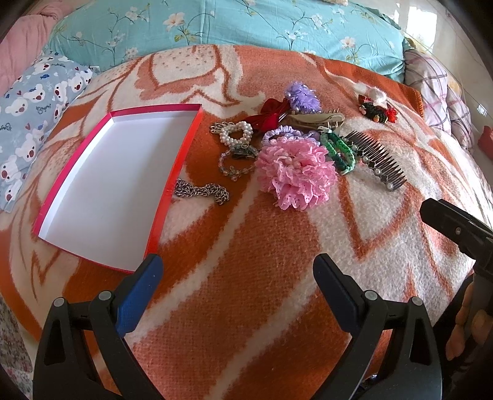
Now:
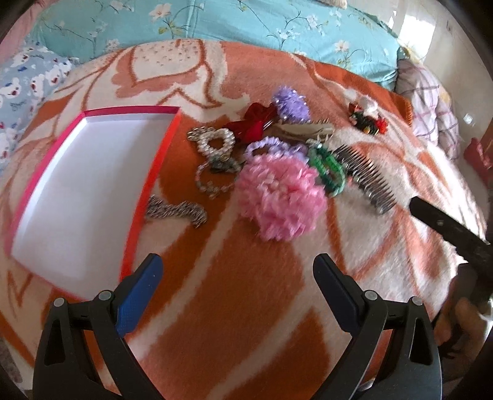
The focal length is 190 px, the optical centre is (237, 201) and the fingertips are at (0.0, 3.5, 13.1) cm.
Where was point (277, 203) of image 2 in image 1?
[291, 173]
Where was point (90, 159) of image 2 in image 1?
[119, 152]
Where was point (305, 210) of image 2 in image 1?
[317, 177]
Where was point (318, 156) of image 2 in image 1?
[329, 140]
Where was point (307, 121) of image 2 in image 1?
[318, 111]
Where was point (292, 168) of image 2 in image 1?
[304, 147]
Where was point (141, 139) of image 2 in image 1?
[166, 134]
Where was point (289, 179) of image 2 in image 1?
[301, 155]
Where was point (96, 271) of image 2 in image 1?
[126, 244]
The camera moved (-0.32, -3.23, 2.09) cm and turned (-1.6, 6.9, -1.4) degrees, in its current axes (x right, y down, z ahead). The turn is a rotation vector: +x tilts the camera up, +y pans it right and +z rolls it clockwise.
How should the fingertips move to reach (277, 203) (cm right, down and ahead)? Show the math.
Same point in image 1: (291, 173)
Lens distortion: small
Corrected for the turn = (291, 173) rotated by (1.6, -6.9, 1.4) degrees = (268, 169)
Shift in y = 169 - 203 = -34 px
Pixels from centre = 169 - 201 = -32 px
Depth = (focal length · move down - pixels from centre · move ahead) / shift = (190 · (-3.23) - (-32) · 2.09) / (-34) = (-613.7 - (-66.88)) / (-34) = -546.82 / (-34) = 16.1 cm
Right of the camera = (x - centre x) · depth / focal length = (277 - 237) · 16.1 / 190 = 3.4 cm
Down from the camera = (y - centre y) · depth / focal length = (203 - 201) · 16.1 / 190 = 0.2 cm
From the fingertips = (right, down, depth) - fingertips = (3.4, 0.2, 16.1) - (0.0, 3.5, 13.1) = (3.4, -3.3, 3.0) cm
If I closed now, would that point be between the fingertips? no
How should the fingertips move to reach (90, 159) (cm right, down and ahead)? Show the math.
Same point in image 1: (119, 152)
Lens distortion: noticeable, but triangulation still works here
Corrected for the turn = (119, 152) rotated by (1.6, -6.9, 1.4) degrees = (85, 138)
Shift in y = 138 - 159 = -21 px
Pixels from centre = 138 - 201 = -63 px
Depth = (focal length · move down - pixels from centre · move ahead) / shift = (190 · (-3.23) - (-63) · 2.09) / (-21) = (-613.7 - (-131.67)) / (-21) = -482.03 / (-21) = 23.0 cm
Right of the camera ≈ -23.3 cm
Down from the camera ≈ -6.8 cm
From the fingertips = (right, down, depth) - fingertips = (-23.3, -6.8, 23.0) - (0.0, 3.5, 13.1) = (-23.3, -10.3, 9.9) cm
If I closed now, would that point be between the fingertips? no
